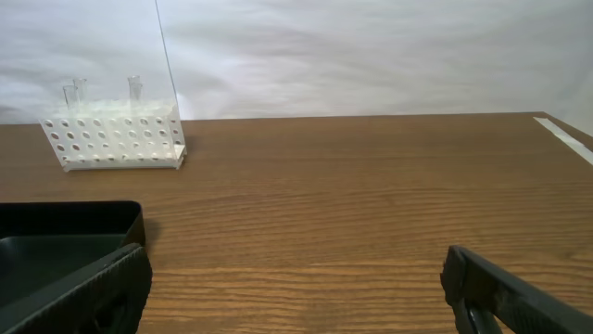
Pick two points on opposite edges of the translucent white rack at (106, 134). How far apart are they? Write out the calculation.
Physical size ≈ 19.1 cm
Edge pixels: (42, 125), (180, 122)
Apparent size = √((180 - 42)² + (125 - 122)²) = 138 px
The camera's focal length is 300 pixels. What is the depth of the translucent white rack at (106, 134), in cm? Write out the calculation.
Depth = focal length · physical size / apparent size = 300 · 19.1 / 138 = 41.5 cm
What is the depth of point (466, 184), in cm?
42.7
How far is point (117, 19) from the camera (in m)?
0.53
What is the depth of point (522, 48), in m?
0.57
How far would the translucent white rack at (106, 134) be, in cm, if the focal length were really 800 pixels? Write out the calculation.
Depth = focal length · physical size / apparent size = 800 · 19.1 / 138 = 110.7 cm
